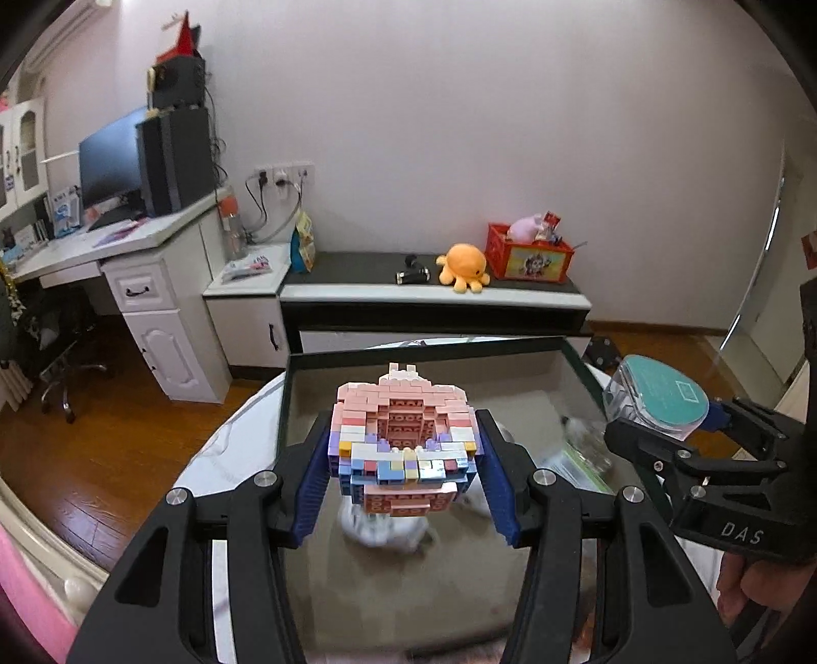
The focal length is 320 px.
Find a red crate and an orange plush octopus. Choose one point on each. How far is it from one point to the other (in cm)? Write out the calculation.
Red crate: at (540, 261), depth ≈ 113.8 cm
Orange plush octopus: at (463, 263), depth ≈ 105.0 cm
Offset across the image ≈ 33.9 cm
Depth offset = 113.8 - 105.0 = 8.8 cm
Total distance = √(offset across the image² + depth offset²) = √(33.9² + 8.8²) = 35.0 cm
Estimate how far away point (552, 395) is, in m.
0.309
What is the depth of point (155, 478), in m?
0.799
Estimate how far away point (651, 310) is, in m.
1.596
